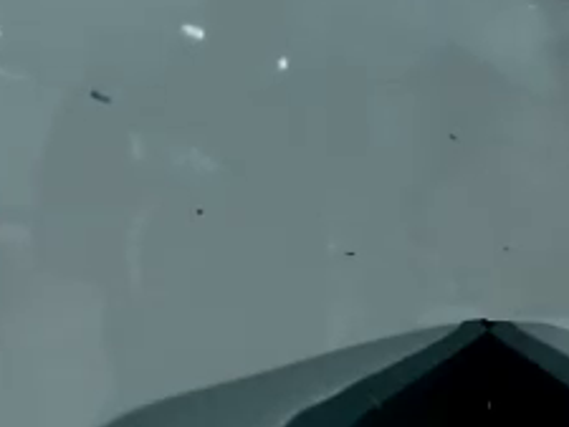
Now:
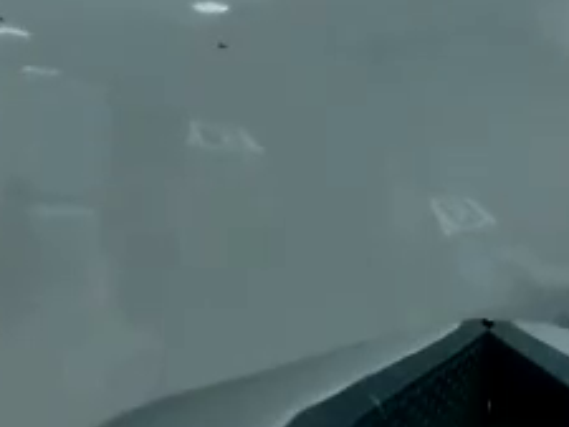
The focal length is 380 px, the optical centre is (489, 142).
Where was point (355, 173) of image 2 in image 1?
[563, 314]
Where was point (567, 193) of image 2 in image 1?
out of view
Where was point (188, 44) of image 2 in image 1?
[490, 249]
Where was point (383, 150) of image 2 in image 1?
out of view
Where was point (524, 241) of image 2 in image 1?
out of view
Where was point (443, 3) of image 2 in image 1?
out of view
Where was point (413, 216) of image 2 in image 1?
out of view
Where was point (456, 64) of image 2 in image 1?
out of view
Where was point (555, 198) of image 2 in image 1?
out of view
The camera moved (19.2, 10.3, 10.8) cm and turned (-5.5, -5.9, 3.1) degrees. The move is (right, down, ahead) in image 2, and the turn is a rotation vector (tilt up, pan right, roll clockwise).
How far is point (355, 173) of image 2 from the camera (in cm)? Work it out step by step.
Match in image 1: (563, 314)
Lens distortion: too large to triangulate
Estimated depth: about 22.5 cm
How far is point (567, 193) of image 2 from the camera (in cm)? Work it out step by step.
Match in image 1: out of view, so can't triangulate
Estimated depth: about 35.0 cm
